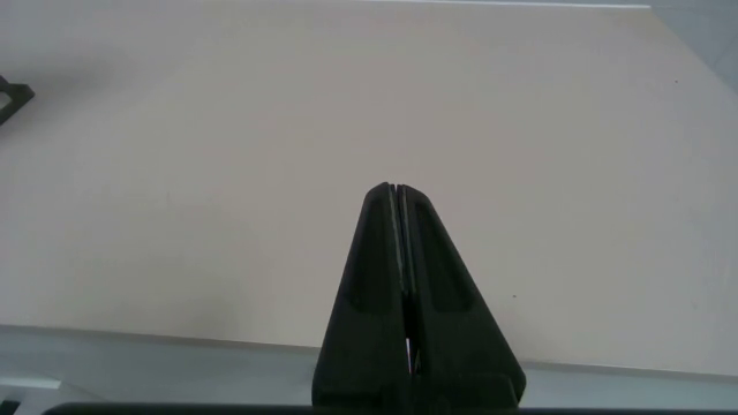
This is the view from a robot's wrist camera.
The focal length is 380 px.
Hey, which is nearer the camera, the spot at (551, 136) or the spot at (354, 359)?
The spot at (354, 359).
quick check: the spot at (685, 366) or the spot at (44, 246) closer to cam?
The spot at (685, 366).
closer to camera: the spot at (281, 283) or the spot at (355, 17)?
The spot at (281, 283).
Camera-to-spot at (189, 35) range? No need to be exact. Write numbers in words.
Twenty-one inches.
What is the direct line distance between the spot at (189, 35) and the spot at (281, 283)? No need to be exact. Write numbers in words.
Sixteen inches.
